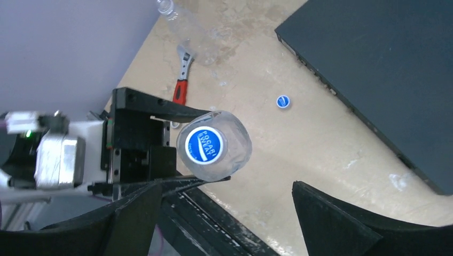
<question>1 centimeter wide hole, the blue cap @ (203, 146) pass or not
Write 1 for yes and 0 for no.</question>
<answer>0</answer>
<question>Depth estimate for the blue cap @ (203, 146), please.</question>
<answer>17.6 centimeters</answer>
